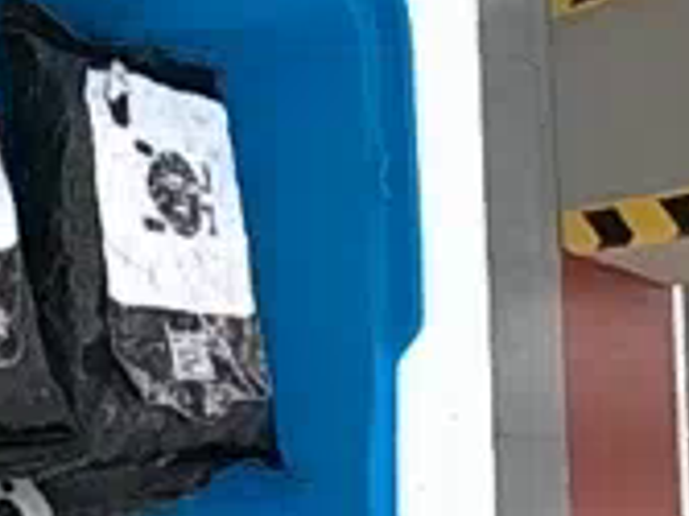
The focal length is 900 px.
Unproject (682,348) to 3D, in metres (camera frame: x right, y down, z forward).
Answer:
(1.108, 0.310, 3.097)

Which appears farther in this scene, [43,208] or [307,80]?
[307,80]

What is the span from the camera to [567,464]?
2261mm

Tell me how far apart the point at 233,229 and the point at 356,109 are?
52mm

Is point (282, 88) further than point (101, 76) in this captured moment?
Yes

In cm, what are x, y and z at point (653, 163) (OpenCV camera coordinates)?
(73.1, -22.0, 227.9)

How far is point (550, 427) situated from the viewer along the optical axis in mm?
2219

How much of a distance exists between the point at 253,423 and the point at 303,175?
7.9 cm

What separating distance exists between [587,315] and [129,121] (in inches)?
94.79

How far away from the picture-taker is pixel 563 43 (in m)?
2.489

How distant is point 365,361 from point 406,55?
0.095 metres

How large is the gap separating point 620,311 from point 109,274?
2.638 meters

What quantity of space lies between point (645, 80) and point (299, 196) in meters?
2.218

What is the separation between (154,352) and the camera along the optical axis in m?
0.229

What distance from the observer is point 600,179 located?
2.352 meters

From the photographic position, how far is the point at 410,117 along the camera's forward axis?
282mm

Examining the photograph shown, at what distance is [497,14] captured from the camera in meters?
2.274

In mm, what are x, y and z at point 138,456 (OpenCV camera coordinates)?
(-53, 51, 223)

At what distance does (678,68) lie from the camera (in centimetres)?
228.8

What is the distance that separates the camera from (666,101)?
2290 mm

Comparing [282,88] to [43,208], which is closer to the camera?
[43,208]
